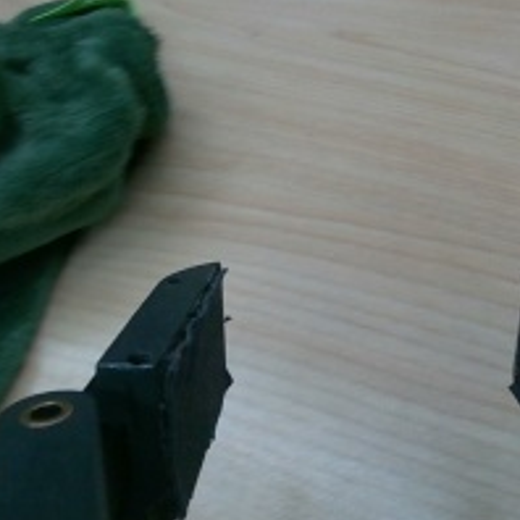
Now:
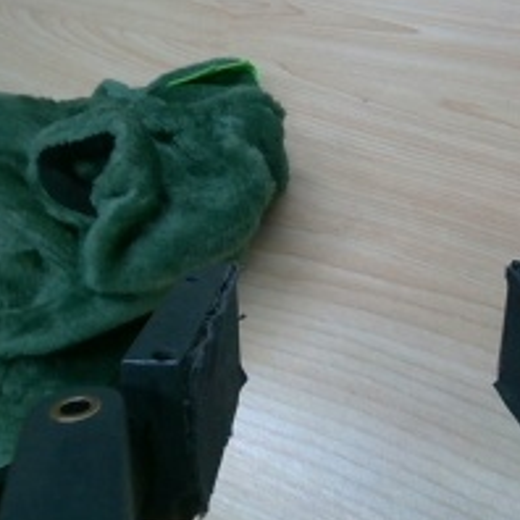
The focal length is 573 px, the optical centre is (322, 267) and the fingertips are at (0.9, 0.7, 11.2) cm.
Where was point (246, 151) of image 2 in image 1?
[105, 71]
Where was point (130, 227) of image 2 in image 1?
out of view
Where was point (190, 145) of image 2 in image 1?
[47, 73]
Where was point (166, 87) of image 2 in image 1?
[29, 22]
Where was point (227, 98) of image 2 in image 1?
[87, 21]
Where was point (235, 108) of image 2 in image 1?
[96, 31]
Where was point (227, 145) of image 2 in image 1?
[84, 66]
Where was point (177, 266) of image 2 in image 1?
[31, 200]
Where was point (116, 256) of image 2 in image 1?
out of view
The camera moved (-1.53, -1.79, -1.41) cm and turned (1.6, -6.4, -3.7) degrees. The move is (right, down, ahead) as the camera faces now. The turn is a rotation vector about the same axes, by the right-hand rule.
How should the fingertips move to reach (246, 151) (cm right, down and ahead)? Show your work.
Same point in image 1: (105, 71)
Lens distortion: small
With the camera's turn undone = (105, 71) rotated by (-1.6, 6.4, 3.7) degrees = (189, 84)
Disparity in y = 84 − 151 = -67 px
Pixels from centre = 84 − 267 = -183 px
Depth = (focal length × move down − pixels from centre × move ahead) ÷ disparity = (573 × (-1.79) − (-183) × (-1.41)) ÷ (-67) = (-1025.67 − 258.03) ÷ (-67) = -1283.7 ÷ (-67) = 19.2 cm
Right of the camera = (x − centre x) × depth ÷ focal length = (246 − 322) × 19.2 ÷ 573 = -2.5 cm
Down from the camera = (y − centre y) × depth ÷ focal length = (151 − 267) × 19.2 ÷ 573 = -3.9 cm
From the fingertips = (right, down, depth) − fingertips = (-2.5, -3.9, 19.2) − (0.9, 0.7, 11.2) = (-3.4, -4.6, 8.0) cm
Between the fingers? no
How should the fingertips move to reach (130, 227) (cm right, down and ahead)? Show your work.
Same point in image 1: out of view, so can't triangulate
Depth by eye ≈ 17.6 cm
Right of the camera = (x − centre x) × depth ÷ focal length = (130 − 322) × 17.6 ÷ 573 = -5.9 cm
Down from the camera = (y − centre y) × depth ÷ focal length = (227 − 267) × 17.6 ÷ 573 = -1.2 cm
From the fingertips = (right, down, depth) − fingertips = (-5.9, -1.2, 17.6) − (0.9, 0.7, 11.2) = (-6.8, -1.9, 6.4) cm
Between the fingers? no
